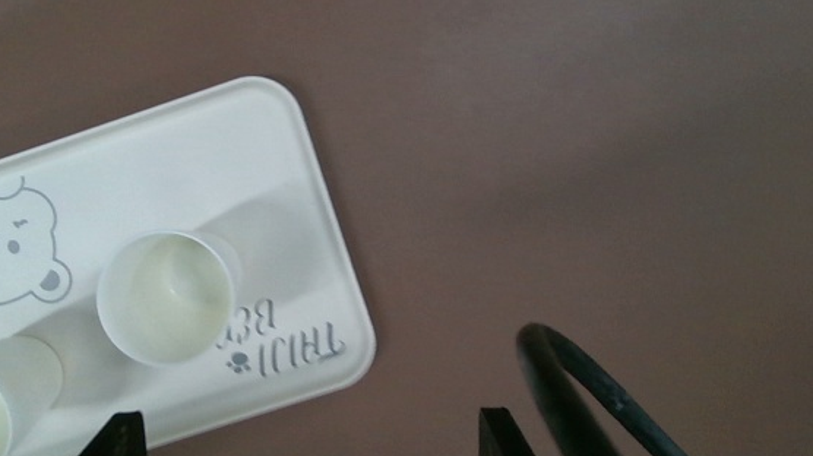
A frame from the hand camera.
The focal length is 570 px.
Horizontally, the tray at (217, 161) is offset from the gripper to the left.
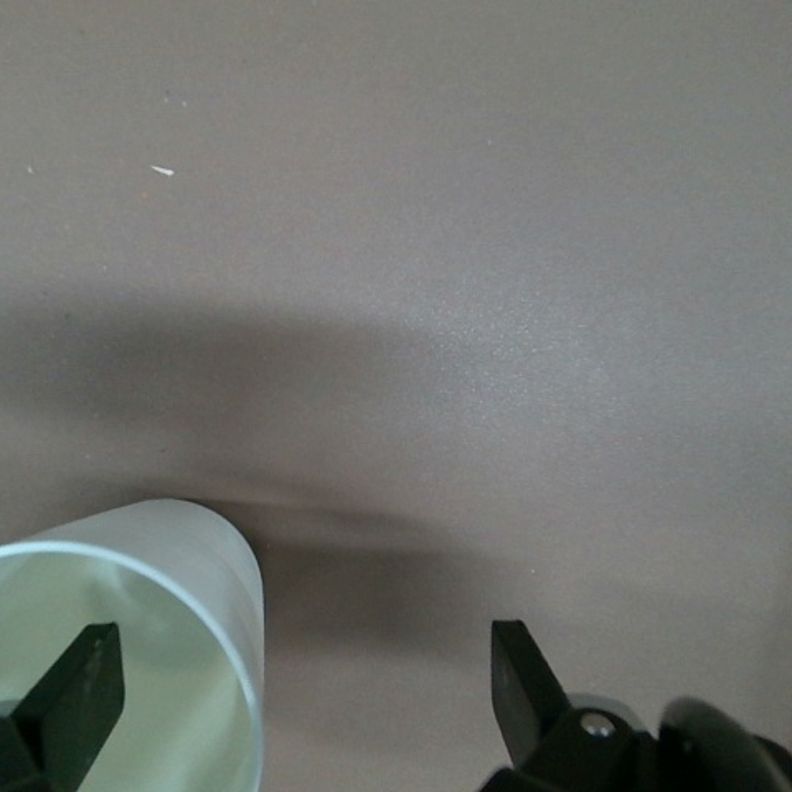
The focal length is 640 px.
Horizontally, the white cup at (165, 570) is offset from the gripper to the left.
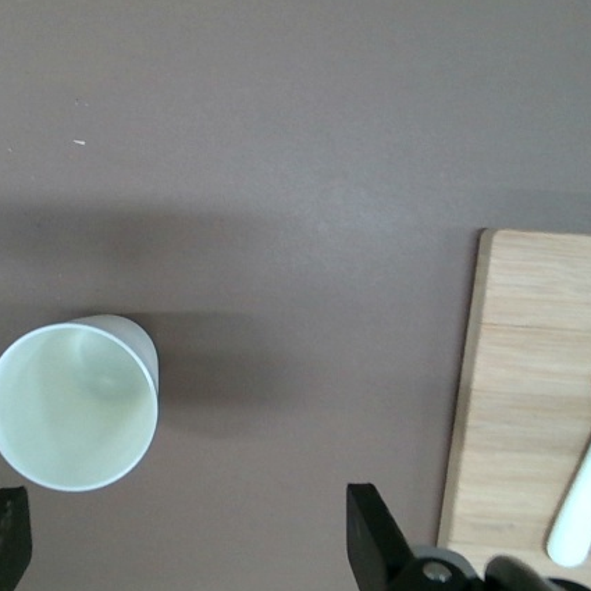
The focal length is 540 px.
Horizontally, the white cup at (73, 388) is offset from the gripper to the left.
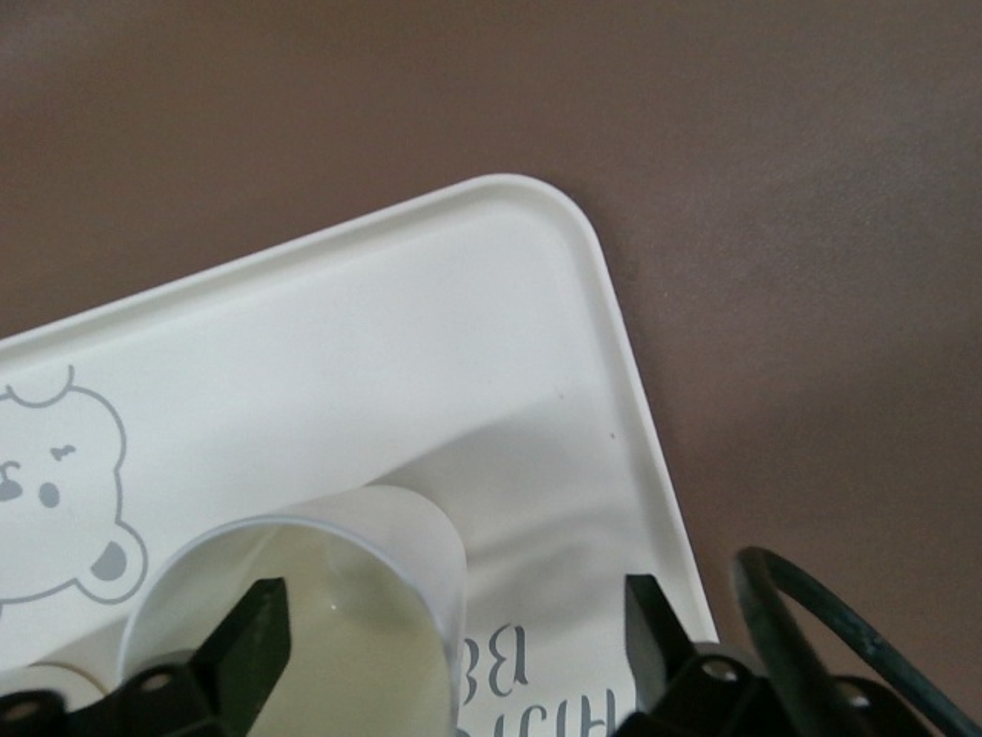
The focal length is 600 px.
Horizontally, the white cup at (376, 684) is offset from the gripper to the left.
